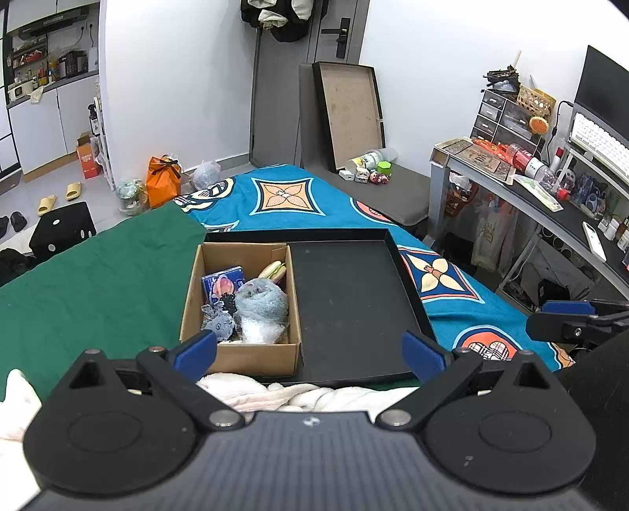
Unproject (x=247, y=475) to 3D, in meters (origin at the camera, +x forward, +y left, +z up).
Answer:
(0.041, 0.011, -0.038)

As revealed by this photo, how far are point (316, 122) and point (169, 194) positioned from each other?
867 mm

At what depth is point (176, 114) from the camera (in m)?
1.36

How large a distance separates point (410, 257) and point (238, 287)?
15.00 inches

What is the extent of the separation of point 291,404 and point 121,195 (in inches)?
55.18

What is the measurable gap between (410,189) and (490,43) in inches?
25.24

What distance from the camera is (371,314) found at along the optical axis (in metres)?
0.51

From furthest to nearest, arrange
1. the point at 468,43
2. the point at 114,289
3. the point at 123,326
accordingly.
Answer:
the point at 468,43, the point at 114,289, the point at 123,326

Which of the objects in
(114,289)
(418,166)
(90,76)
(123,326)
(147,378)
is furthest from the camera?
(90,76)

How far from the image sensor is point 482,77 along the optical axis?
72.9 centimetres

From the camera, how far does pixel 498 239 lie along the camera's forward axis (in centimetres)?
80.0

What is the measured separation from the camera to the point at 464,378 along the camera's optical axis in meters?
0.07

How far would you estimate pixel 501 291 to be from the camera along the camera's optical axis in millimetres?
851

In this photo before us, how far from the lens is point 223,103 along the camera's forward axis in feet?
4.99

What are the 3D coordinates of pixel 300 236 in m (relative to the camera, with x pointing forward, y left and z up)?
(0.627, 0.019, 0.056)

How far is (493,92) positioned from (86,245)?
117.9 cm

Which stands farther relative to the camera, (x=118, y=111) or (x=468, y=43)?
(x=118, y=111)

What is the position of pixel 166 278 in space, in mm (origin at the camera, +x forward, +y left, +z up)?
(525, 279, -32)

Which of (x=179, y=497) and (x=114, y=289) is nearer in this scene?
(x=179, y=497)

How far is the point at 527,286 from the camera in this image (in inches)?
32.46

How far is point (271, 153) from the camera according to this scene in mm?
1738

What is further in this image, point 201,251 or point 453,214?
point 453,214

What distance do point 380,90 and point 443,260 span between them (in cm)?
82.0
